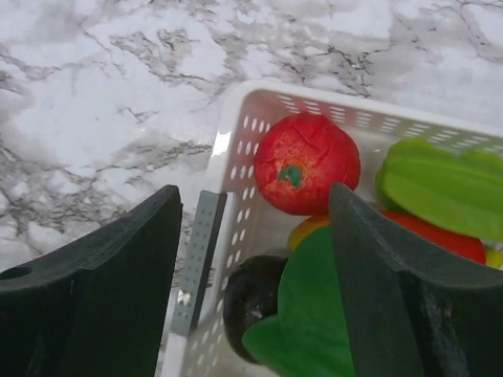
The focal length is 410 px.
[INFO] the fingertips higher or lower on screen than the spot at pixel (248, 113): lower
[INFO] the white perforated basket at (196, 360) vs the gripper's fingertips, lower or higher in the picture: lower
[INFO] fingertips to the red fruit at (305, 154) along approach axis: 6.0 cm
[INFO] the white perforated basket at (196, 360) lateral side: left
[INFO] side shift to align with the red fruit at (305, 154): right: 2.6 cm
